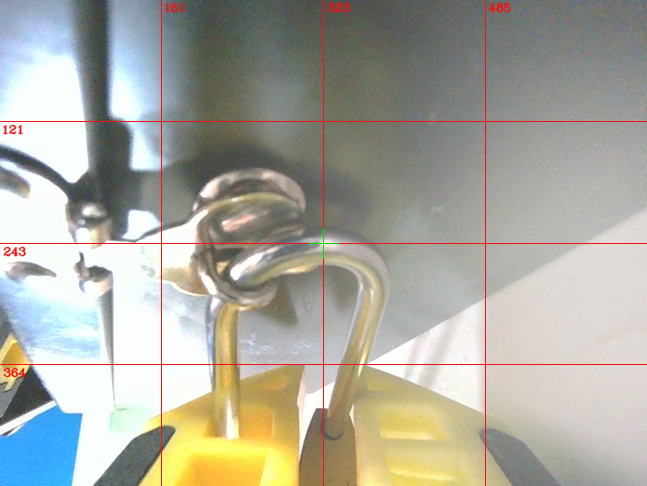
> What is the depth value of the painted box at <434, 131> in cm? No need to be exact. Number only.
4
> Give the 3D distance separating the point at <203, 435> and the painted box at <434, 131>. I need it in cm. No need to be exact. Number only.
6
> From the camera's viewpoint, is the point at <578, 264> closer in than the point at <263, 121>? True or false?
false
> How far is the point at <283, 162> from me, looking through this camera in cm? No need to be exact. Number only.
5
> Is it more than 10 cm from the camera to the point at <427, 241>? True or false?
false
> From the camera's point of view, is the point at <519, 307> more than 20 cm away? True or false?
false
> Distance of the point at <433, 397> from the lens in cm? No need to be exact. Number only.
7
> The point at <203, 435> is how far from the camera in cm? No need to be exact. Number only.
6
